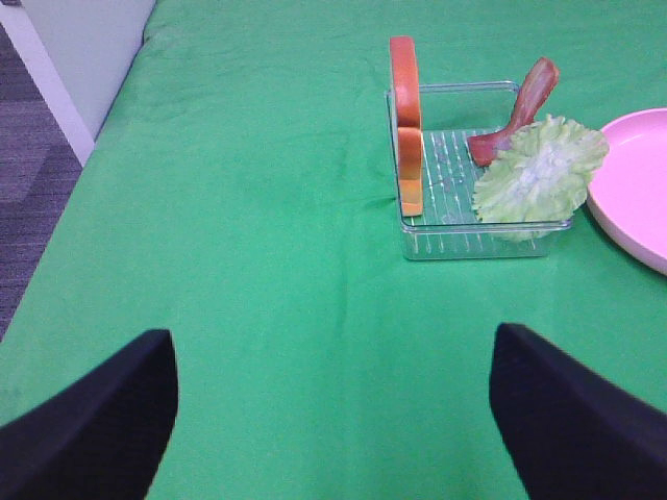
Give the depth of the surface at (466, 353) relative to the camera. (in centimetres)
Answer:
38.4 centimetres
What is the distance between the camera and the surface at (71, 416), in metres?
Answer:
0.081 metres
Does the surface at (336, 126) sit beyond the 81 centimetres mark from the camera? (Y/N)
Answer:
N
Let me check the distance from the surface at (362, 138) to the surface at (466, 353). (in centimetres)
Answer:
26.1 centimetres
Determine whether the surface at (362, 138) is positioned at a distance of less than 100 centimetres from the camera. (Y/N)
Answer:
Y
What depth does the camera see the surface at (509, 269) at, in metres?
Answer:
0.432 metres
